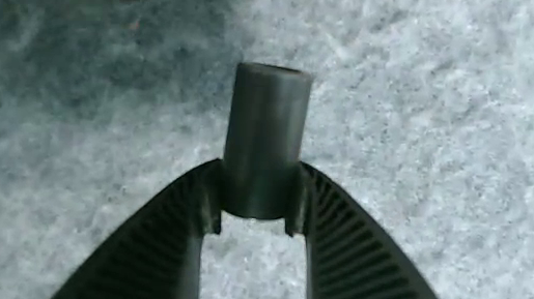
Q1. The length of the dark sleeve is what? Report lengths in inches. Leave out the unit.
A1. 1.5

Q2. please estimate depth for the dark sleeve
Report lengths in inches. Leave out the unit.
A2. 4.4

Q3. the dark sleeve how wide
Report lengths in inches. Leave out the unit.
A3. 0.7

